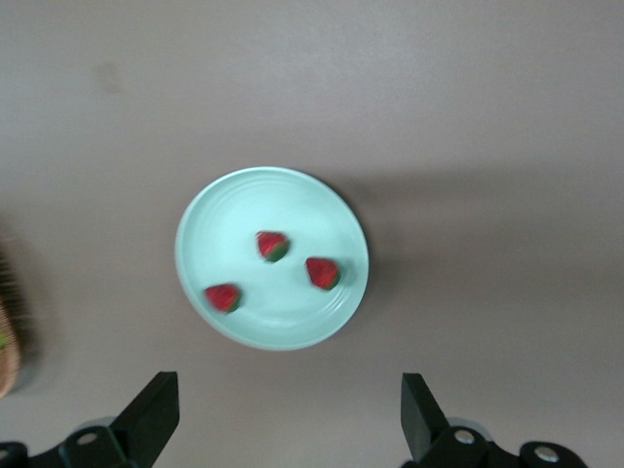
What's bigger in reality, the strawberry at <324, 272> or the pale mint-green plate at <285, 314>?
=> pale mint-green plate
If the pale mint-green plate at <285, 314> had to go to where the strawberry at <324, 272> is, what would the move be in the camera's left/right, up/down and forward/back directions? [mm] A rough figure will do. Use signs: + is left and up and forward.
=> (-42, 51, -45)
